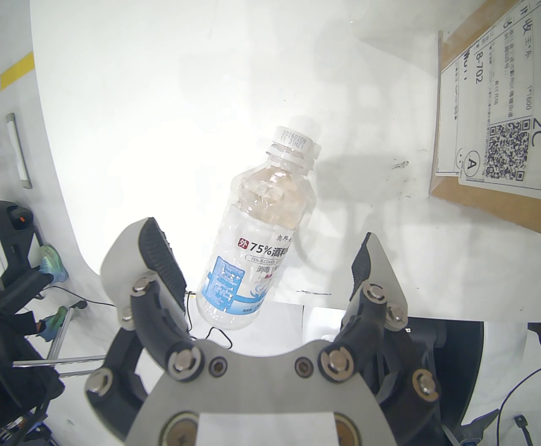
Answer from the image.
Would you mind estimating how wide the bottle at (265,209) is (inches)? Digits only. 2.2
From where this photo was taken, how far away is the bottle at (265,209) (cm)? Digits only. 14.7
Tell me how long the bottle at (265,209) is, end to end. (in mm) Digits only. 169
